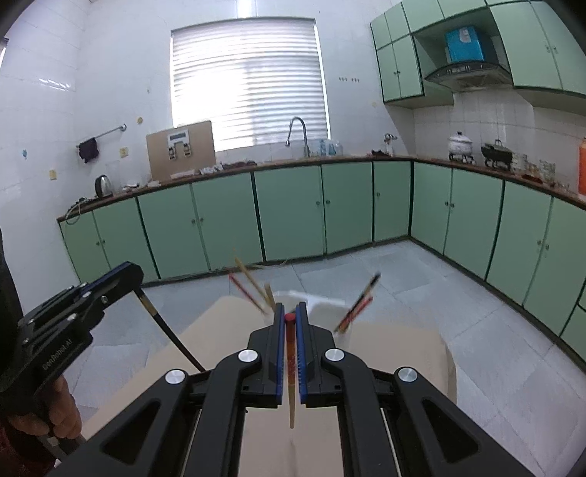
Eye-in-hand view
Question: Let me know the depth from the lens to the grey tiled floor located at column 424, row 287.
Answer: 1.39 meters

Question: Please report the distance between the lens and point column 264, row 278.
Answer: 1.69 meters

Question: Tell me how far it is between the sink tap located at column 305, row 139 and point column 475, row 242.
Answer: 1.63 meters

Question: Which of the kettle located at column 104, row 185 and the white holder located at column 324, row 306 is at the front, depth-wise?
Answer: The white holder

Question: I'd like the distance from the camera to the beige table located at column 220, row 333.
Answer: 0.49 meters

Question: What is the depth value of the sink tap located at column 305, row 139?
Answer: 2.00 meters

